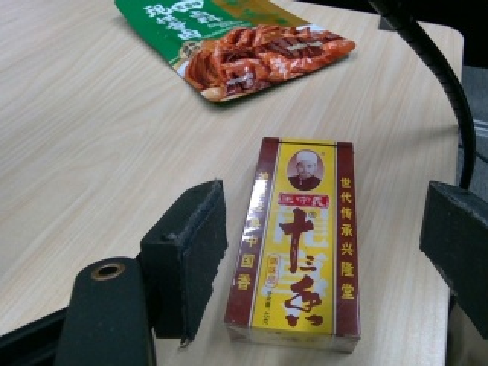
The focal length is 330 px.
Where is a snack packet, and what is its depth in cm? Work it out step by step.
Location: (240, 41)
Edges: (156, 51), (349, 51)
Apparent size = 349 − 156 = 193 px
Actual size ≈ 19.0 cm
Depth = focal length × actual size / apparent size = 330 × 19.0 / 193 = 32.5 cm
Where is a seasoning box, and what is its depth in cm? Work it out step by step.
Location: (301, 241)
Edges: (243, 235), (355, 248)
Apparent size = √((355 − 243)² + (248 − 235)²) = 113 px
Actual size ≈ 5.6 cm
Depth = focal length × actual size / apparent size = 330 × 5.6 / 113 = 16.4 cm
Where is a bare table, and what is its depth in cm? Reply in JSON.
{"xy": [64, 144], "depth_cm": 24.3}
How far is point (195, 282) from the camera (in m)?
0.08
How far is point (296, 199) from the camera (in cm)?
18.3
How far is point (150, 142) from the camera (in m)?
0.24
